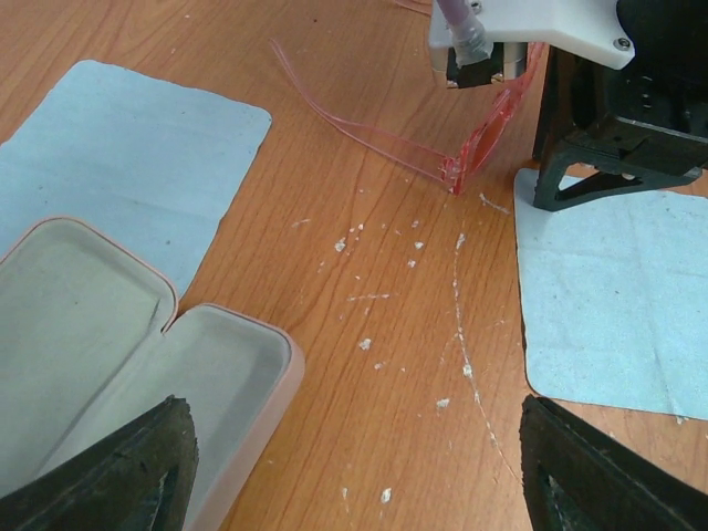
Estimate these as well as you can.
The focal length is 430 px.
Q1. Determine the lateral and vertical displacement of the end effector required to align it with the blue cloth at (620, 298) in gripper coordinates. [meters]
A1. Right by 0.147 m, then down by 0.044 m.

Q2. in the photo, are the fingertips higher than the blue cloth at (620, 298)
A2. No.

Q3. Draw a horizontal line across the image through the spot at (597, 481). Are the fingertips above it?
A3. Yes.

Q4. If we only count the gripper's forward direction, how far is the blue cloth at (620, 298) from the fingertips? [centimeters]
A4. 14.0 cm.

